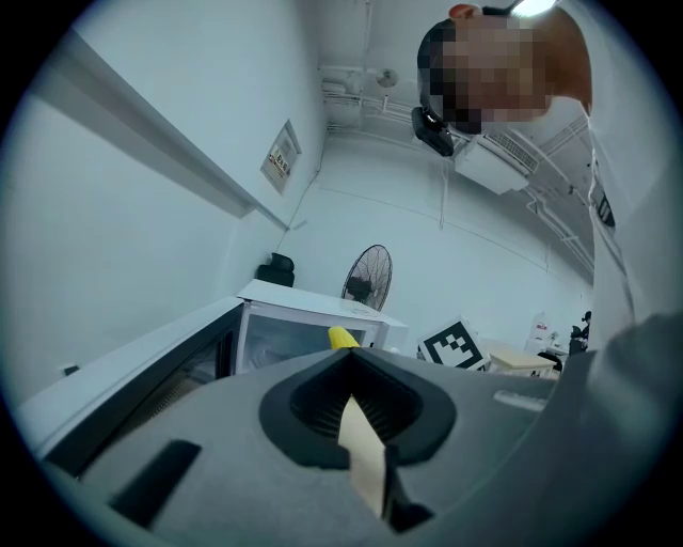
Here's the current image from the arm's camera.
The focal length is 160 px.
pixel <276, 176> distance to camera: 1.26 metres
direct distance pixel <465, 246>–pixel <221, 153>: 2.55 metres
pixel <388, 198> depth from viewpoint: 1.85 metres
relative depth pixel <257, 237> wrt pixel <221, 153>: 0.69 metres
